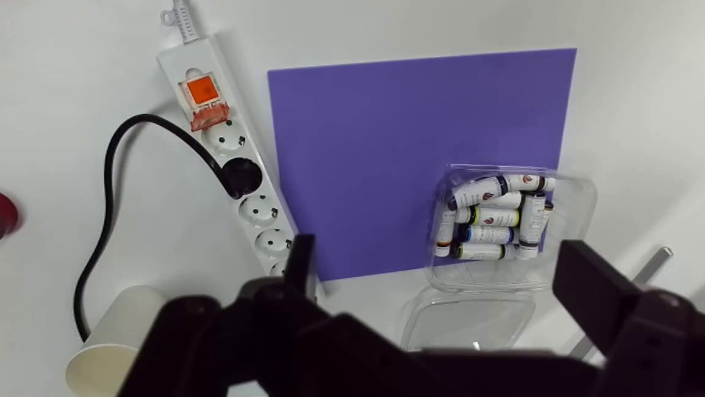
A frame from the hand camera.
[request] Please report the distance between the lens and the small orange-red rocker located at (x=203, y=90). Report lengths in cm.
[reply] 39.6
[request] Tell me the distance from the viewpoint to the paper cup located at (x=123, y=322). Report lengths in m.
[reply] 0.450
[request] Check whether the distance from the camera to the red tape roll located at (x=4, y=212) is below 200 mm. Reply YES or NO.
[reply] NO
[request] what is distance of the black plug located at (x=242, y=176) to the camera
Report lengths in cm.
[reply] 42.4
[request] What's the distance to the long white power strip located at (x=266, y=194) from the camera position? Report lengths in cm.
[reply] 45.3
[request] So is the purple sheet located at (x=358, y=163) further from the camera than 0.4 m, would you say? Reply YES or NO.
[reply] YES
